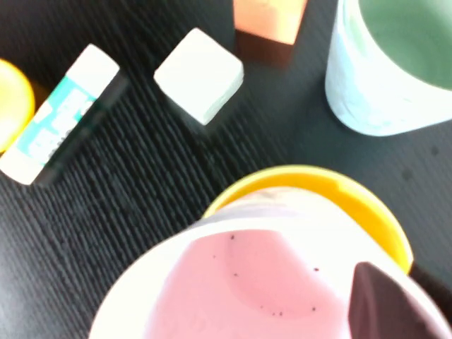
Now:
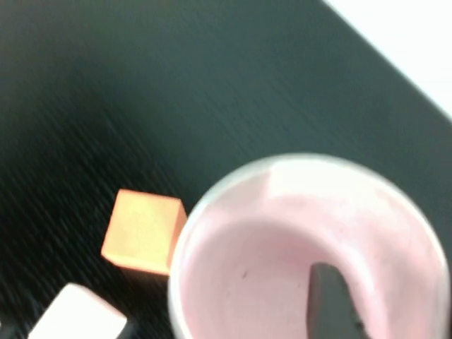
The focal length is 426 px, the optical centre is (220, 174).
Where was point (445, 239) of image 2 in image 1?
out of view
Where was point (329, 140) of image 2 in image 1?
out of view
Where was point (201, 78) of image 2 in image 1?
out of view
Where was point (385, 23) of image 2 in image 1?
out of view
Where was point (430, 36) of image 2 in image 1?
out of view
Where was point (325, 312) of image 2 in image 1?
on the gripper
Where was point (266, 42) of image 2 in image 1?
out of view
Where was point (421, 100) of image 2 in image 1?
out of view
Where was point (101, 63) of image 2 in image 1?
out of view
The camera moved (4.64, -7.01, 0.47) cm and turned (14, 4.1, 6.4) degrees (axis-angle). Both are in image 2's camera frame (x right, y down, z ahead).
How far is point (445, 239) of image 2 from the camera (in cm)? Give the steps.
In image 1: out of view, so can't triangulate
Estimated depth ~ 27.6 cm
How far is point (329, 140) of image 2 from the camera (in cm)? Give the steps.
In image 1: out of view, so can't triangulate
Estimated depth ~ 29.8 cm
